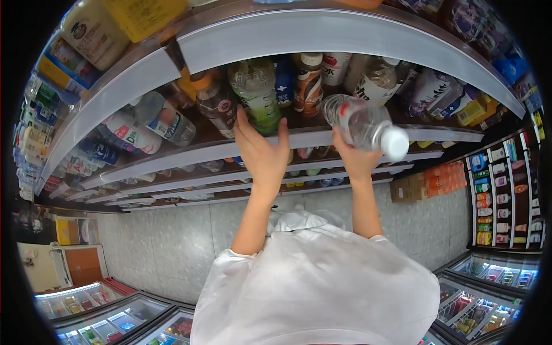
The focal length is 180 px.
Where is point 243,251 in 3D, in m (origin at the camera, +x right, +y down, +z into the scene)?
(-0.085, 0.157, 0.357)

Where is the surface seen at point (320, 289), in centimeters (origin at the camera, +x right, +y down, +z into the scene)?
(5.1, 14.8, 20.0)

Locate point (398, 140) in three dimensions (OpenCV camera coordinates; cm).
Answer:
(12.0, -4.0, 15.2)

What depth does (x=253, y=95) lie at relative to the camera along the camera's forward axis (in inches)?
8.87

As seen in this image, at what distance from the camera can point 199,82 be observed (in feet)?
0.611

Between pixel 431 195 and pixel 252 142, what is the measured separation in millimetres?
1236

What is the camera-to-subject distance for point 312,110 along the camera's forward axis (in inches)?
13.08

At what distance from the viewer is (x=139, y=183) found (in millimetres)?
727

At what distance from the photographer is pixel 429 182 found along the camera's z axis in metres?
0.882

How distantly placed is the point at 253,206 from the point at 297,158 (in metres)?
0.381

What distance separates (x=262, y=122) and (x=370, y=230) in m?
0.317

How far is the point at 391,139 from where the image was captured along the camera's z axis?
153 mm

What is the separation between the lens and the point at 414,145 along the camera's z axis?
2.268ft

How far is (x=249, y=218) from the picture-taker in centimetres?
33.6

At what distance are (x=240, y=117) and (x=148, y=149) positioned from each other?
0.924 ft

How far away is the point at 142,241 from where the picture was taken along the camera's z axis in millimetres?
1551

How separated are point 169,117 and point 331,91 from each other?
14.22 inches
